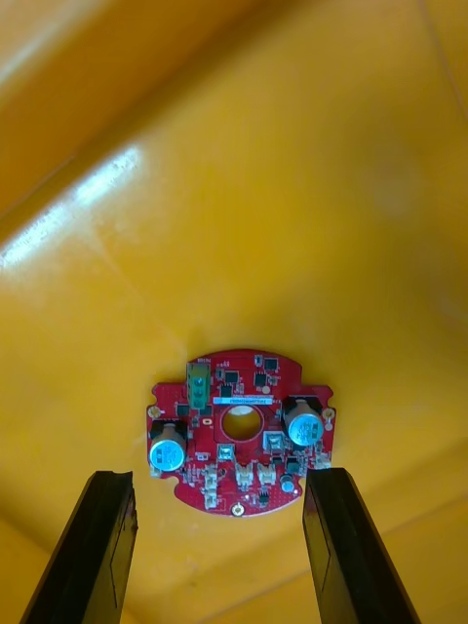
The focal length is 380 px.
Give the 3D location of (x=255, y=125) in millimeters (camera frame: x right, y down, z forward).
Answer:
(12, -67, 143)

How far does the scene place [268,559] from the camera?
0.235 m

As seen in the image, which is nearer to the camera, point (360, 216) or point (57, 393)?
point (360, 216)

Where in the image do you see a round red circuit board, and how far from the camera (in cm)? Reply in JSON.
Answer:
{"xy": [241, 431], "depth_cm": 18.9}

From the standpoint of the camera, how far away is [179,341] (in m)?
0.176

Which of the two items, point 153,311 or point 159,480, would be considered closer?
point 153,311

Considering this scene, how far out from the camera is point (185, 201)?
153 millimetres

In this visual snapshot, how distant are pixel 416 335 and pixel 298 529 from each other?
137 mm

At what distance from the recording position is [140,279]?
16.4 centimetres

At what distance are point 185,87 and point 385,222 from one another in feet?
0.311

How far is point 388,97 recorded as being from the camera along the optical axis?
14.1 centimetres

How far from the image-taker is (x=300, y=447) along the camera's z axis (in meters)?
0.189

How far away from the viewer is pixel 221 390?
18.0 centimetres

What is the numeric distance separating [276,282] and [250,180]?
44mm

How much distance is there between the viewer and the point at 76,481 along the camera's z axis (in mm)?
207

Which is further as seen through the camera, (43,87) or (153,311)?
(153,311)

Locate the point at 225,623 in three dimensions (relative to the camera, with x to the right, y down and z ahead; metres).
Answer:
(0.001, 0.212, 0.251)

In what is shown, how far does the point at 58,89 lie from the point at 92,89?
0.040ft
